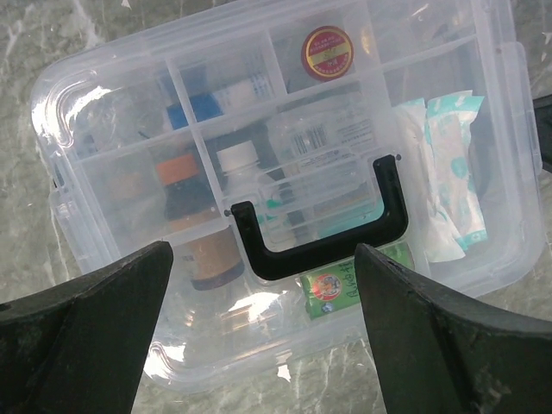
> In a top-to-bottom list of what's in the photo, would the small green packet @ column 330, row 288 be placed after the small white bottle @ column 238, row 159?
Yes.
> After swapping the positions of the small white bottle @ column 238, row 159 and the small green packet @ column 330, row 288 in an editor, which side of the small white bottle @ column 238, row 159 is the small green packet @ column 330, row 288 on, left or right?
Left.
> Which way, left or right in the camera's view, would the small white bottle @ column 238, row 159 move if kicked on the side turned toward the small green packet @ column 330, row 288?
Left.
